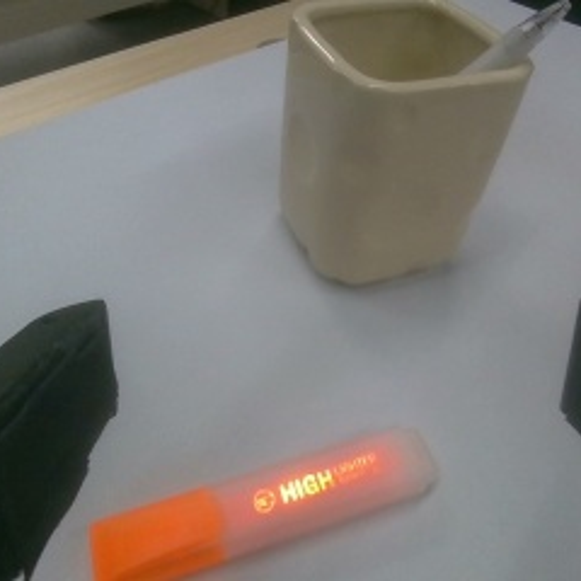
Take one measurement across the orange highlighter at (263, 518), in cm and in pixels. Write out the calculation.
Real span ≈ 2.3 cm
Opposite edges: (250, 476), (271, 543)
Span in pixels = √((271 − 250)² + (543 − 476)²) = 70 px
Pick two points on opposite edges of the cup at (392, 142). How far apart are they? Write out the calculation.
Real span ≈ 9.2 cm
Opposite edges: (285, 137), (500, 147)
Span in pixels = √((500 − 285)² + (147 − 137)²) = 215 px
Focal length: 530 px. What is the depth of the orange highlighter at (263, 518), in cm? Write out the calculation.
Distance = focal length × real span / span in pixels = 530 × 2.3 / 70 = 17.4 cm
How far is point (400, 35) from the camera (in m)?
0.246
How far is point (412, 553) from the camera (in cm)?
18.2
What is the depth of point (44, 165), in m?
0.311
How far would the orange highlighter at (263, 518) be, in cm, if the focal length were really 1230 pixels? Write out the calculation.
Distance = focal length × real span / span in pixels = 1230 × 2.3 / 70 = 40.4 cm
